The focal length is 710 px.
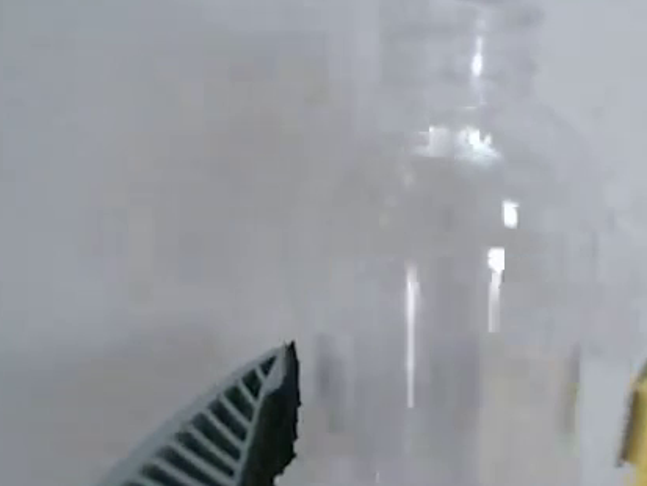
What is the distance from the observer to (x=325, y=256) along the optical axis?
15.5 centimetres

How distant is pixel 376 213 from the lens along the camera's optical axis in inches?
5.97

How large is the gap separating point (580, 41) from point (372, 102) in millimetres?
43

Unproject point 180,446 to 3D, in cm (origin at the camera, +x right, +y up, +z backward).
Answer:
(-2.1, -2.9, -10.3)

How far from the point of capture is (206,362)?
16.6 centimetres

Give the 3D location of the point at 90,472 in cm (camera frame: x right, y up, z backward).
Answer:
(-5.8, -5.7, -17.9)

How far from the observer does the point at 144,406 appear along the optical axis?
171 millimetres

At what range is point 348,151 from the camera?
0.151 meters

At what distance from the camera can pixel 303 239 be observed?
15.6 cm

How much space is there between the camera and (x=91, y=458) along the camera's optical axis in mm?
177

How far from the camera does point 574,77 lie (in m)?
0.141

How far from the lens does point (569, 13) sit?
138mm

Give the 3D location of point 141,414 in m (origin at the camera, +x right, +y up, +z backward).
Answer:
(-0.044, -0.041, -0.172)

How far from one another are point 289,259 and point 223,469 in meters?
0.065
